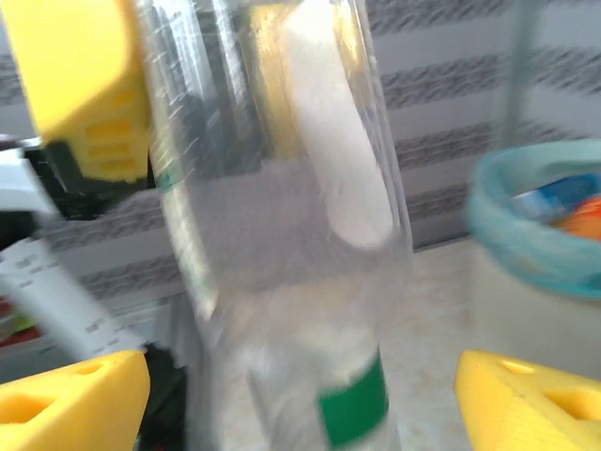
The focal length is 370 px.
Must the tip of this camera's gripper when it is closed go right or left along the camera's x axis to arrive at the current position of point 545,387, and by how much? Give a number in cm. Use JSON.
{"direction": "right", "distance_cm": 4.6}

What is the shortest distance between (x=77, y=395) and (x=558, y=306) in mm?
395

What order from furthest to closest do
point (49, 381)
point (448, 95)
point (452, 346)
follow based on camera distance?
1. point (448, 95)
2. point (452, 346)
3. point (49, 381)

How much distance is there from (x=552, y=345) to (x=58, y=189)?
1.523 ft

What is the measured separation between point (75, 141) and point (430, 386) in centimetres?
56.7

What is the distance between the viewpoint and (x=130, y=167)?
4.47 inches

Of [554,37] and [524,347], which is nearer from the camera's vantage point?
[524,347]

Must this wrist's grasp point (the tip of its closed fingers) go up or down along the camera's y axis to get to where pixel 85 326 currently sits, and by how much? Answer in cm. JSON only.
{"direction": "down", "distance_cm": 7.7}

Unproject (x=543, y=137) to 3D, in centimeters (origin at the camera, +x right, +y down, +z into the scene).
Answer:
(47.7, -18.0, 71.9)

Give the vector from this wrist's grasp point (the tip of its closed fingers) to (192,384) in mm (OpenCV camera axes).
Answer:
(-177, 219, 508)

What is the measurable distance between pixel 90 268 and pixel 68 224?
106mm

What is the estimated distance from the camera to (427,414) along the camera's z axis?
1.643ft

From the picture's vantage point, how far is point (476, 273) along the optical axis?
0.460 metres

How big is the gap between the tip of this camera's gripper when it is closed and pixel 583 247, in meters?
0.316

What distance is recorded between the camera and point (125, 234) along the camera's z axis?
713 mm

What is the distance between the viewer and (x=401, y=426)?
19.44 inches

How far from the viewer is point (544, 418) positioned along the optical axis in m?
0.062

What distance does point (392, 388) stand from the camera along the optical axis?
1.781 ft

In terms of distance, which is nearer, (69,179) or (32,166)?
(69,179)

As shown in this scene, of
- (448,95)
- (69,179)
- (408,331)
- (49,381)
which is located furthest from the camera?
(448,95)

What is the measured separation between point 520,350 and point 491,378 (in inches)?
15.94

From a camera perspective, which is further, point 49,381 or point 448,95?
point 448,95

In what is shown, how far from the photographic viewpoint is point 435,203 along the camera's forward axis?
2.803ft

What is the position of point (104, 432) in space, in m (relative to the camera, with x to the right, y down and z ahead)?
(-0.040, 0.042, 0.075)

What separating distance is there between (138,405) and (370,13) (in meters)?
0.697

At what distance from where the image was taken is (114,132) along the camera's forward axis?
9.5 centimetres

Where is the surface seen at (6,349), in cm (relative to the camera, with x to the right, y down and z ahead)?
(-59.5, 24.3, 73.8)
